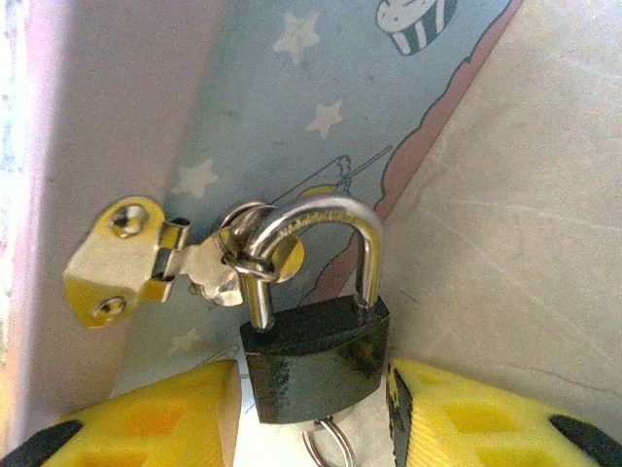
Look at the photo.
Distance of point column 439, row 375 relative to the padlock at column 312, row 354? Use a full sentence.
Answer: A string stretched from the padlock at column 312, row 354 to point column 439, row 375 would measure 2.7 centimeters.
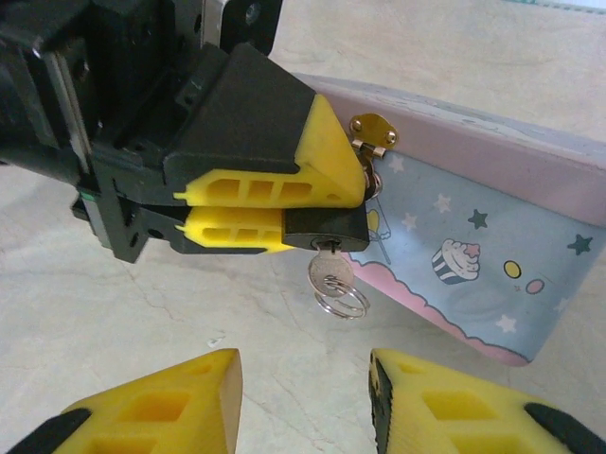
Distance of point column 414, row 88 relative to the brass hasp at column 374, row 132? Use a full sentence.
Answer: A string stretched from the brass hasp at column 374, row 132 to point column 414, row 88 would measure 27.4 centimeters.
